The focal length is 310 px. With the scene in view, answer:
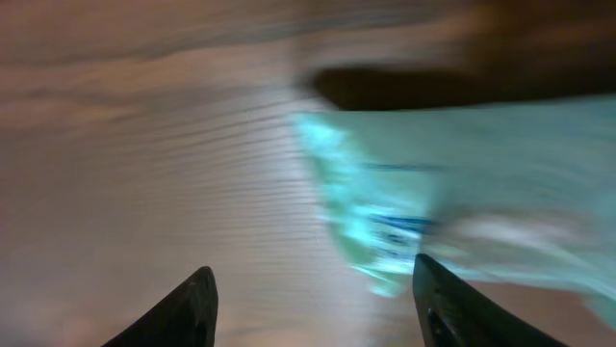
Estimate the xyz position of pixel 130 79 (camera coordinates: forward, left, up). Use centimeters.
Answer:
(13.0, 7.3, 3.9)

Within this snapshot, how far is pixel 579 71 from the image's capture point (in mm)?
102

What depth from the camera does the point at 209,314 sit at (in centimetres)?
8.8

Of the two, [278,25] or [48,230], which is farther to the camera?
[48,230]

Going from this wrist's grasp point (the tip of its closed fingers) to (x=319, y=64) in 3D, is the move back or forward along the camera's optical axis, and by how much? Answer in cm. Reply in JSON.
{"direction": "forward", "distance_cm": 1.9}

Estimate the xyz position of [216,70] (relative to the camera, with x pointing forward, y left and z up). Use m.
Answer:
(0.122, 0.035, 0.040)

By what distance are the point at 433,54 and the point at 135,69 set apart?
115mm

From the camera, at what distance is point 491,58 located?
10.3 cm

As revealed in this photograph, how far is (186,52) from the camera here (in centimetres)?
11.9

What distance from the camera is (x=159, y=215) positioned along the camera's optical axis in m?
0.183

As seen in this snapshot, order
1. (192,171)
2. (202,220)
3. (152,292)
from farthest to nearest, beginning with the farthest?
(152,292) → (202,220) → (192,171)

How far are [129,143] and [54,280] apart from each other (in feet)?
0.642

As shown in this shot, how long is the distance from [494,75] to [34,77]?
0.188m

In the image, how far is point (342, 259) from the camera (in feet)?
0.593

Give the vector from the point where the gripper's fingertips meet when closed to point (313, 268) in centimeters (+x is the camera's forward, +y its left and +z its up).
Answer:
(9.6, -0.5, -2.4)

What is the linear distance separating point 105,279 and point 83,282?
0.093 ft

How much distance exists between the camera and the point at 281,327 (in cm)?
24.5

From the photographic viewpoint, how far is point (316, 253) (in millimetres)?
182

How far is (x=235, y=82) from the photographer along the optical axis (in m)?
0.124

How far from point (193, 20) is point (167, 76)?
0.027 m

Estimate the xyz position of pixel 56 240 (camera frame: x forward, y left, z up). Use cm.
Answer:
(21.9, 17.6, -4.8)

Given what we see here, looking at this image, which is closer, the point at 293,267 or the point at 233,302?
the point at 293,267

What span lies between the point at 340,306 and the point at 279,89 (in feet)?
0.516

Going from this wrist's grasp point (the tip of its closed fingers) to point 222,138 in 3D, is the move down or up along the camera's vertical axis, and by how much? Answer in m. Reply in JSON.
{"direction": "up", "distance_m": 0.050}

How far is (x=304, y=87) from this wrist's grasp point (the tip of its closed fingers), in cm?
7.2

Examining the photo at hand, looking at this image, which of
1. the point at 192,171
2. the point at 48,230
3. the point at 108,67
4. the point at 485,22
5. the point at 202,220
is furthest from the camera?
the point at 48,230
